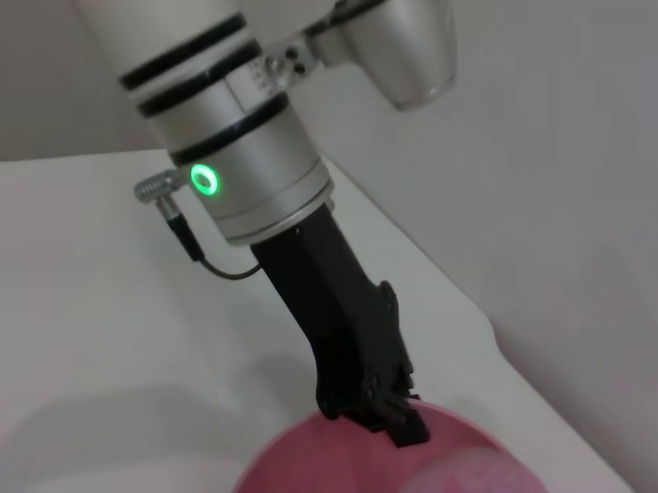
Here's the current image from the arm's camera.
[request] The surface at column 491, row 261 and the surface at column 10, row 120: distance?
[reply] roughly 72.3 centimeters
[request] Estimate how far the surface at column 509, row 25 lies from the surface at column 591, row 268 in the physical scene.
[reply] roughly 21.4 centimeters
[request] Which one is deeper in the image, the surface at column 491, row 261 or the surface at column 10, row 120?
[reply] the surface at column 10, row 120
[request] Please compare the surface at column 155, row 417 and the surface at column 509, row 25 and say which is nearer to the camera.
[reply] the surface at column 155, row 417
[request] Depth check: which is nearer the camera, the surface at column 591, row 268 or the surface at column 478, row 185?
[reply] the surface at column 591, row 268
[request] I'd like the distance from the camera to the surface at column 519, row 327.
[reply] roughly 58.2 centimeters
